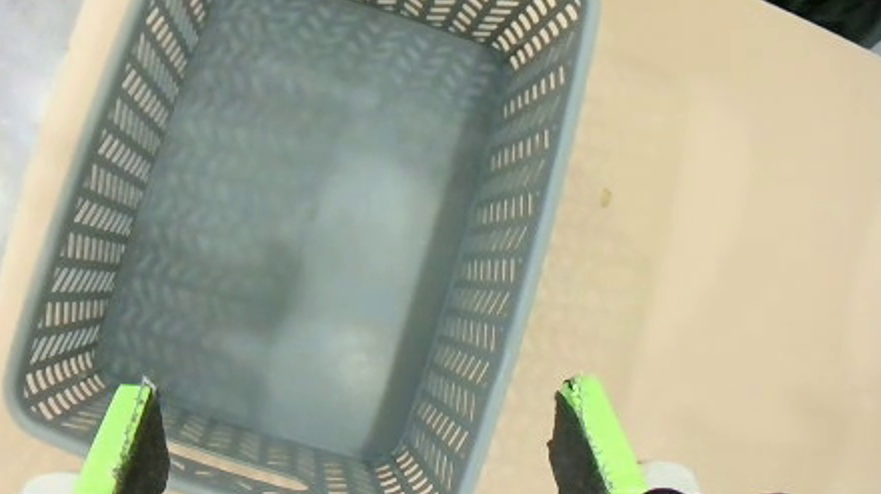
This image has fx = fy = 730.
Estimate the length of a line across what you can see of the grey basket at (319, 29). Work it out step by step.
Actual size: about 22.5 cm
Edges: (89, 133), (538, 273)
Size in pixels = sqrt((538 - 89)^2 + (273 - 133)^2) = 470 px
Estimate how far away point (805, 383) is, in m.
0.455
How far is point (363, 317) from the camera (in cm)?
44.5
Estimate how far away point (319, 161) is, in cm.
45.5
